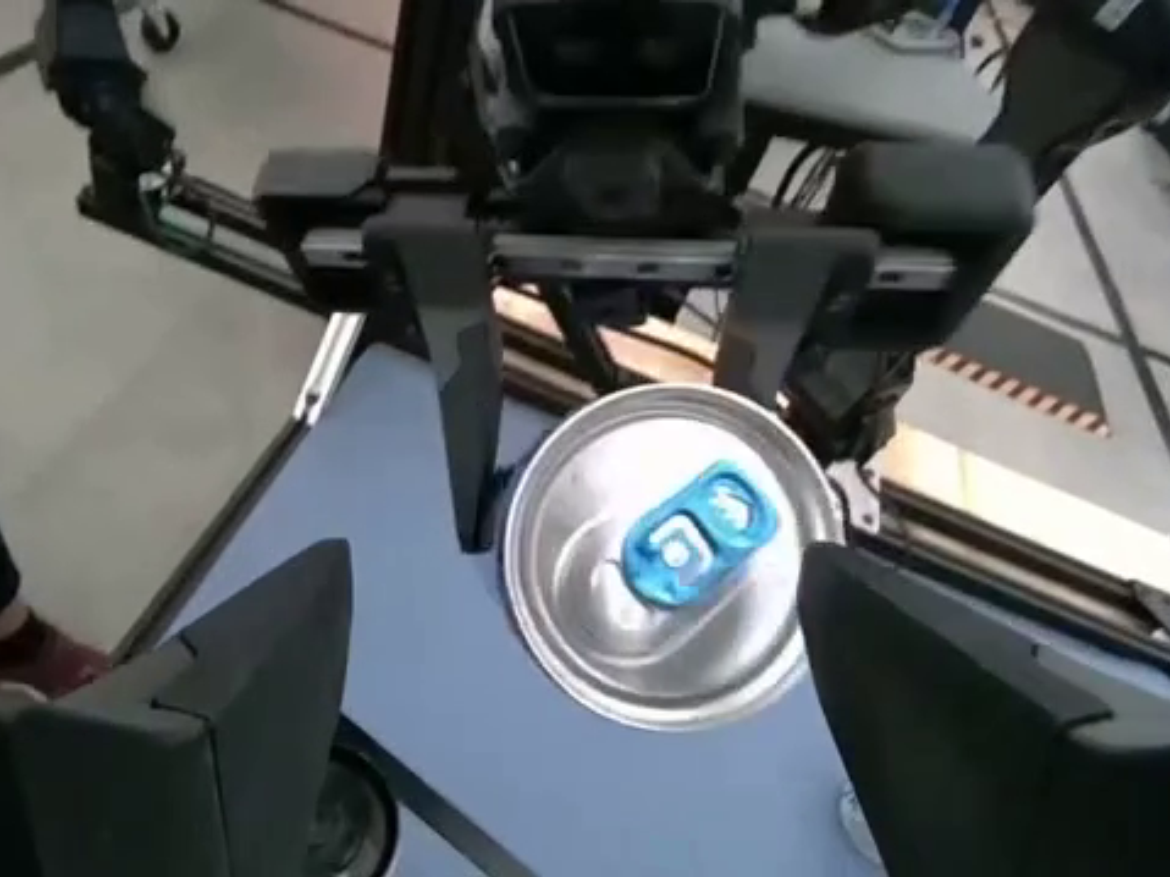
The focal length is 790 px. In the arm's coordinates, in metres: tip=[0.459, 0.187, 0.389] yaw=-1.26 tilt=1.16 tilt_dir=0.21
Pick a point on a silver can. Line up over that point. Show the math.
Silver can: pixel (675, 502)
Where the gripper would land: (572, 609)
Error right in the picture ≈ 0.013 m
Error up in the picture ≈ 0.014 m
Picture right, in the arm's axes = (cos(yaw), sin(yaw)) = (cos(-1.26), sin(-1.26)) = (0.306, -0.952)
Picture up, in the arm's axes = (-sin(yaw), cos(yaw)) = (0.952, 0.306)
Move = error right × picture right + error up × picture up = 0.013 × (0.306, -0.952) + 0.014 × (0.952, 0.306) = (0.017, -0.008) m
Target = tip + move = (0.459, 0.187) + (0.017, -0.008) = (0.476, 0.179) m
Length of the move = √(0.017² + (-0.008)²) = 0.019 m
Lined up already (within 0.02 m)? 0.019 < 0.02, so yes
